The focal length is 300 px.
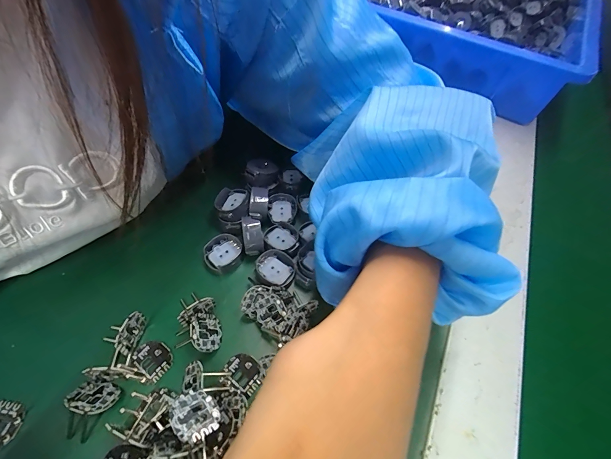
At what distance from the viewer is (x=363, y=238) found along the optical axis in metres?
0.12

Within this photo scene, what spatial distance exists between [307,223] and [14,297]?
0.691 feet

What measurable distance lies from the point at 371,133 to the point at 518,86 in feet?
0.92

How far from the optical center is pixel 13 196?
0.550 ft

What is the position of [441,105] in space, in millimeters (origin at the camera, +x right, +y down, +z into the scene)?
(82, -75, 184)

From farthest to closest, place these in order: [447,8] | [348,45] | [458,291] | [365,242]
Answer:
[447,8] → [348,45] → [458,291] → [365,242]

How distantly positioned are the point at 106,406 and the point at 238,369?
7.1 centimetres

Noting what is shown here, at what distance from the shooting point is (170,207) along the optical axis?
247 millimetres

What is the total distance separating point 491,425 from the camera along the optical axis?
18.0 cm

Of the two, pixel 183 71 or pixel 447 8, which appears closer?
pixel 183 71

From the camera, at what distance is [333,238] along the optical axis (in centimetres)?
13.2

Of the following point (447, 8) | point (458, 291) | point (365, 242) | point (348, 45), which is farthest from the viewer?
point (447, 8)

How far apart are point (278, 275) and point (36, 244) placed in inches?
5.95

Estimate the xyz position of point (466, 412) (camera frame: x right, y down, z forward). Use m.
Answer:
(0.097, 0.111, 0.184)

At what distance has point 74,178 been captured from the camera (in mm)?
173

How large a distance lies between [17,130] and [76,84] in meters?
0.05

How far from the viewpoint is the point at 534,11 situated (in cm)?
45.5

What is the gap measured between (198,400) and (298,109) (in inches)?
7.50

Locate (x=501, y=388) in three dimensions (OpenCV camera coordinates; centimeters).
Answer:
(12.3, 10.0, 19.1)

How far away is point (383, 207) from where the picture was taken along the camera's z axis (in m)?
0.12

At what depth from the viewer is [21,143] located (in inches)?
6.28

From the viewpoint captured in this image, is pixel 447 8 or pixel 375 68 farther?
pixel 447 8

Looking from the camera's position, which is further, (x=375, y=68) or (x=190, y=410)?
(x=375, y=68)
